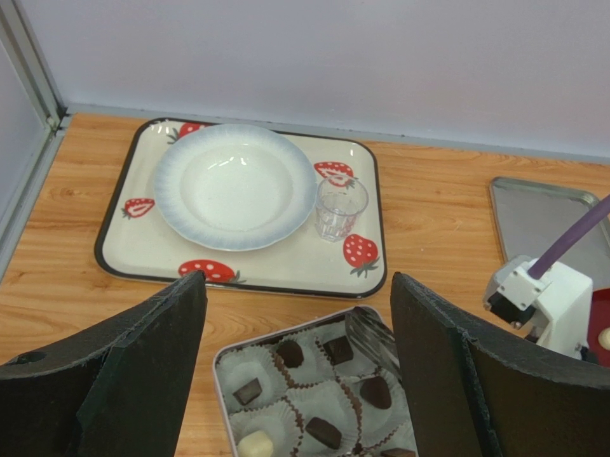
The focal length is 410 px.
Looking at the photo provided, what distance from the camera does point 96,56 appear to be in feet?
1.906

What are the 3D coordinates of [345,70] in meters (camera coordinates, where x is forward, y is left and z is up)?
(0.604, -0.059, 0.230)

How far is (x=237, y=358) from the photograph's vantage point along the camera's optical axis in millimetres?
420

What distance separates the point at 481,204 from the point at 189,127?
0.458m

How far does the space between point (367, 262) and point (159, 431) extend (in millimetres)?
452

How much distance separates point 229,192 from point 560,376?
51.7cm

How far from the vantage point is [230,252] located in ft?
1.699

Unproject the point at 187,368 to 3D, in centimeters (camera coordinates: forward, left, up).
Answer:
(12.1, 3.5, -4.2)

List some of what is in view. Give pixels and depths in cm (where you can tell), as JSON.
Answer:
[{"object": "cream tray", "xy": [288, 266], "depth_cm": 51.9}, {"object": "glossy white round bowl", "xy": [233, 186], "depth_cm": 56.0}, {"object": "small clear glass", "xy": [338, 207]}]

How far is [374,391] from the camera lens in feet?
1.392

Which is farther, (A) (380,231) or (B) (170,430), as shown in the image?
(A) (380,231)

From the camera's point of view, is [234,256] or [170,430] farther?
[234,256]

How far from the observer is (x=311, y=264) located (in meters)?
0.526

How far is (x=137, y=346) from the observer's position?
0.085 meters

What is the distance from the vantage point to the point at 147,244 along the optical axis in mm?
506

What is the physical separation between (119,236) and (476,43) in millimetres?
540

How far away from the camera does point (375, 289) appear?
0.509 meters

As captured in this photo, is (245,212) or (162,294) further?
(245,212)
